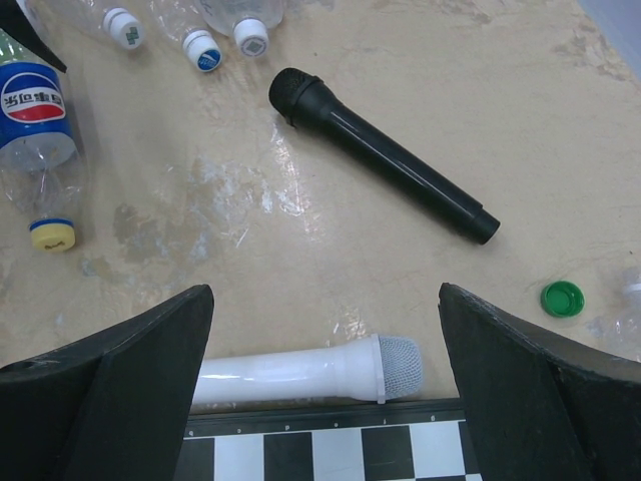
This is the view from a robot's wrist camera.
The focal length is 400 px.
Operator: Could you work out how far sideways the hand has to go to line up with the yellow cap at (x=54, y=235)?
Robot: Left: 221 mm
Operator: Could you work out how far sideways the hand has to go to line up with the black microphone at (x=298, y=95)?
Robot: Left: 24 mm
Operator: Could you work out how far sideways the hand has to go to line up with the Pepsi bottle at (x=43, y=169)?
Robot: Left: 240 mm
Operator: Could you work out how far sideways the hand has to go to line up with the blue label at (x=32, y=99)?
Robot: Left: 254 mm
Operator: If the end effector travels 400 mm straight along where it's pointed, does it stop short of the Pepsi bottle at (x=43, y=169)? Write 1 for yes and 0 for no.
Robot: 0
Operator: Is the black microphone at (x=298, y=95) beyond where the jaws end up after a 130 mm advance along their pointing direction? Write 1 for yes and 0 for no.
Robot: 1
